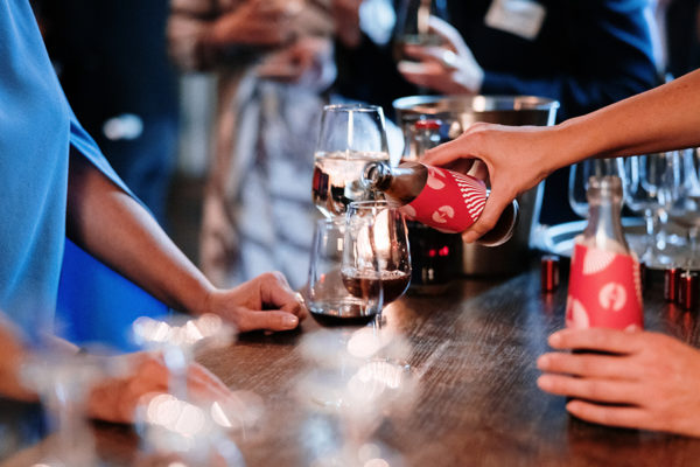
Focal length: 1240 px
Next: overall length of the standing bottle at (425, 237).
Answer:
0.21 m
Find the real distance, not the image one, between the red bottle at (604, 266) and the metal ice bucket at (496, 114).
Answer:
0.50 m
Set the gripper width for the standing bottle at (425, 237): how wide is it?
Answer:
0.07 m
